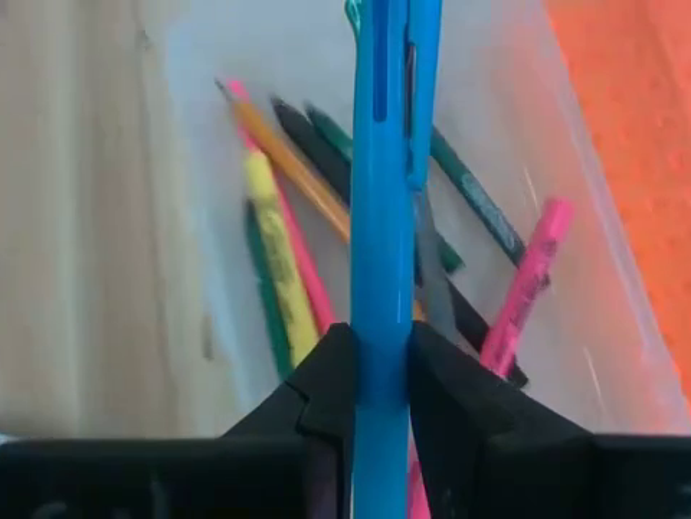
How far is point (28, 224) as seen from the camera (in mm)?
183

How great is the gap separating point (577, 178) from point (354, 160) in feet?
0.446

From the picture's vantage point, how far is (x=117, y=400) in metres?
0.174

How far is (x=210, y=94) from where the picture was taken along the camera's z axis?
0.197 metres

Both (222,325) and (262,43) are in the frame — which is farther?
(262,43)

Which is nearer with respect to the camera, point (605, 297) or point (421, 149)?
point (421, 149)

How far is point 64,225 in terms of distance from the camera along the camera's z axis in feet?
0.603

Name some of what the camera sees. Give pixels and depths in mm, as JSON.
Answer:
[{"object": "orange pencil", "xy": [298, 176], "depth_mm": 177}, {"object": "blue pen", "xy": [382, 216], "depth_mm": 96}]

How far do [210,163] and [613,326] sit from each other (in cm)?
17.3

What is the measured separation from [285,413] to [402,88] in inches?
2.60

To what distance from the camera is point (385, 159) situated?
0.311ft

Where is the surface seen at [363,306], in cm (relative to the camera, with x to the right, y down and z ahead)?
(0.4, 1.0, 9.7)

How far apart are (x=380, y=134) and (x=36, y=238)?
0.158m

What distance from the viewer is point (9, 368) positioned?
173 millimetres

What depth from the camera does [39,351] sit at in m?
0.175

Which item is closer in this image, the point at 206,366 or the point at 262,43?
the point at 206,366

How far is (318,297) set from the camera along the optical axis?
175 millimetres

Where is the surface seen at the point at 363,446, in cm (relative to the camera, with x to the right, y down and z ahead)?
(0.4, 3.8, 9.5)
